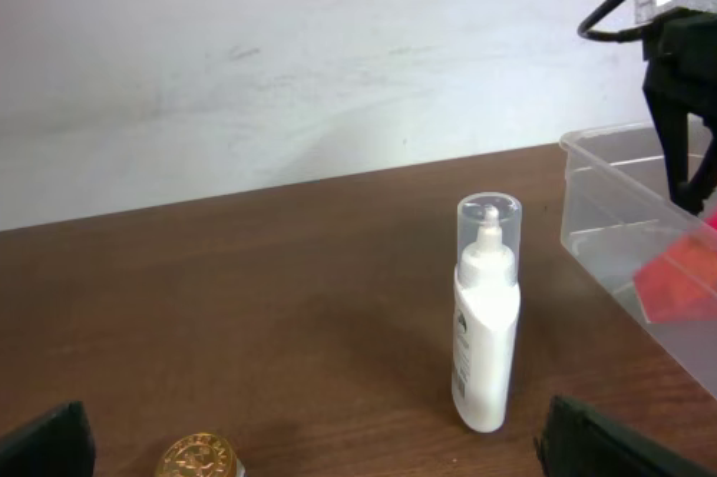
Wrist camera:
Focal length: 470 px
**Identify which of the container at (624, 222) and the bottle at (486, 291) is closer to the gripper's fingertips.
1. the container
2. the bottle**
2

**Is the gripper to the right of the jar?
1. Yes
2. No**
1

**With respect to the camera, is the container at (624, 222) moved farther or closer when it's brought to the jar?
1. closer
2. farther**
1

